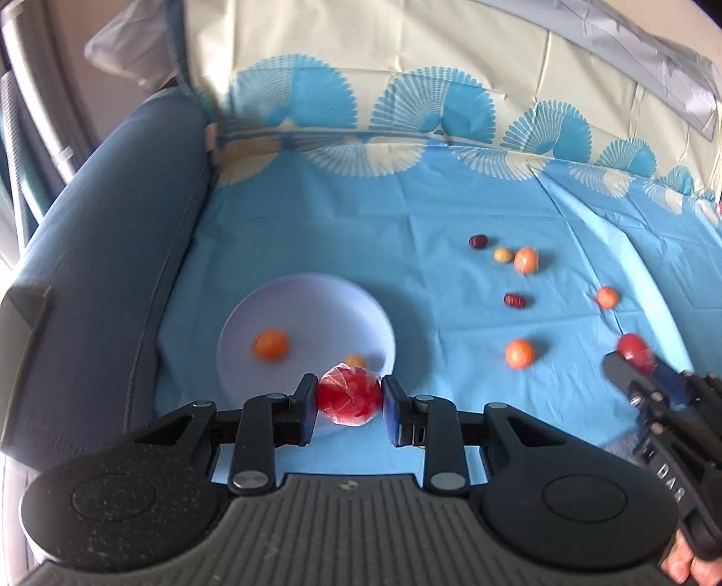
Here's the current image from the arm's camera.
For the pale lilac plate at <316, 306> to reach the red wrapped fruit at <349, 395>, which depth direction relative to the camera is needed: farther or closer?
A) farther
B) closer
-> B
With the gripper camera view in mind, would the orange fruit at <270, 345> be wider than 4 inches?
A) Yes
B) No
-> B
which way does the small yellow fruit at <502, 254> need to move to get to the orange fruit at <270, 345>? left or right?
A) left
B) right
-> A
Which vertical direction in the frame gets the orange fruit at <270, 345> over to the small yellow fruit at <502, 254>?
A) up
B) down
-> A
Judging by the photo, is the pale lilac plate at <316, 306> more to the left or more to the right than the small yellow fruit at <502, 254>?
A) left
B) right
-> A
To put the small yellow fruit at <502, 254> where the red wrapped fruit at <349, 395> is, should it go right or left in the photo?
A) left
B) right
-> A
